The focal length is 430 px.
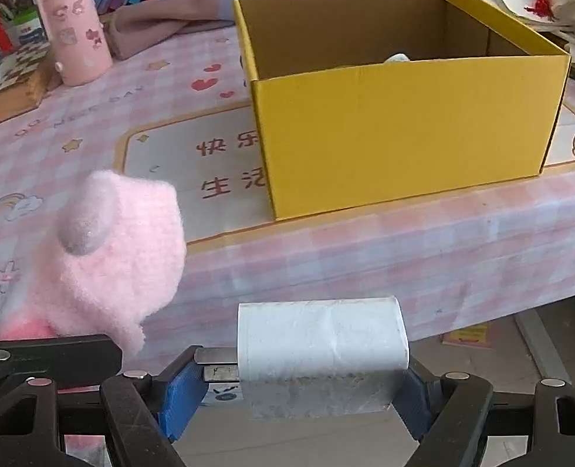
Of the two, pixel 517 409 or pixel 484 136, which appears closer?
pixel 517 409

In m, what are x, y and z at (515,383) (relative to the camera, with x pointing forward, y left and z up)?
(0.927, -0.558, -0.362)

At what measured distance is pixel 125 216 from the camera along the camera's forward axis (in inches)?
4.88

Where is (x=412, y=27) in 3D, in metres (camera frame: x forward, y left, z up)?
(0.433, -0.137, 0.228)

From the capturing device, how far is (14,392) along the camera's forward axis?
7.5 centimetres

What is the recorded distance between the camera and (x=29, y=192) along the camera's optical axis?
1.316ft

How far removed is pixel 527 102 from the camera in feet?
0.920

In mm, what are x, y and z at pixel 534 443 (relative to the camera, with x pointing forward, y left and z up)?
(60, -42, -35)

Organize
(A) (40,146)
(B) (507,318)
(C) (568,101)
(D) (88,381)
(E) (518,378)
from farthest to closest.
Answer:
(B) (507,318) → (E) (518,378) → (A) (40,146) → (C) (568,101) → (D) (88,381)

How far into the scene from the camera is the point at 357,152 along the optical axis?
0.960ft

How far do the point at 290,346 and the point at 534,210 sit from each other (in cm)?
28.9

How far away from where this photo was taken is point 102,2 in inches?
28.29

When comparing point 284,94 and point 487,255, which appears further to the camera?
point 487,255

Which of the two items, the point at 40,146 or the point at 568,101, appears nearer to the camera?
the point at 568,101

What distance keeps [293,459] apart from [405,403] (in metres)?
0.873

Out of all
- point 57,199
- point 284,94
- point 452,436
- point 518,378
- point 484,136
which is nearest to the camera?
point 452,436

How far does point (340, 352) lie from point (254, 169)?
0.925 ft

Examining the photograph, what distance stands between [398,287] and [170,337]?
19.1cm

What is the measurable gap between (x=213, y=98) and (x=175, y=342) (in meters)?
0.277

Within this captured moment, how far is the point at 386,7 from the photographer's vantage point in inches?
16.34

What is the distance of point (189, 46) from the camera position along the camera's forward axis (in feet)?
2.036

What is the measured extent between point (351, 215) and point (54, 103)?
18.77 inches

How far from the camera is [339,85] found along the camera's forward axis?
0.831ft
